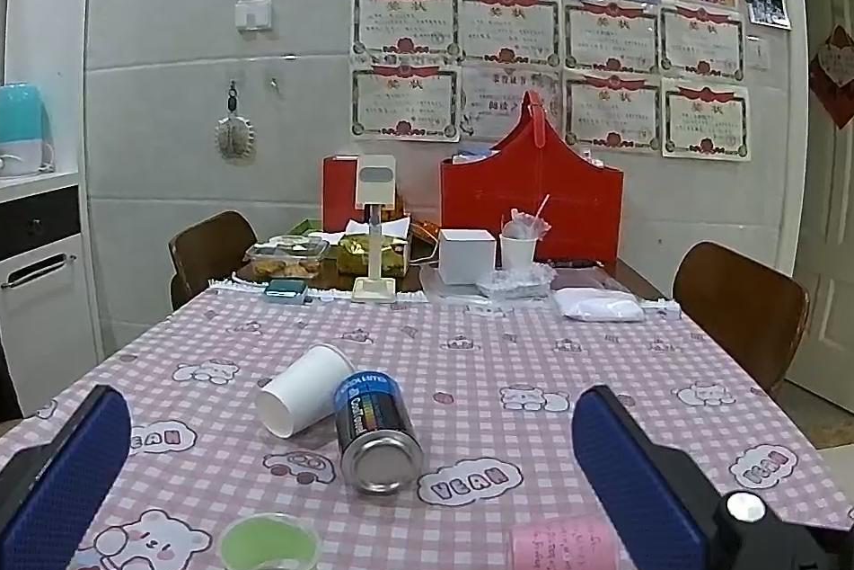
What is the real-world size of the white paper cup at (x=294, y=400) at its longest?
Approximately 101 millimeters.
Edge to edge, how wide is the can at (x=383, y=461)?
Approximately 56 millimeters.
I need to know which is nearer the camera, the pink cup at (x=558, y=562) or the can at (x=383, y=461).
The pink cup.
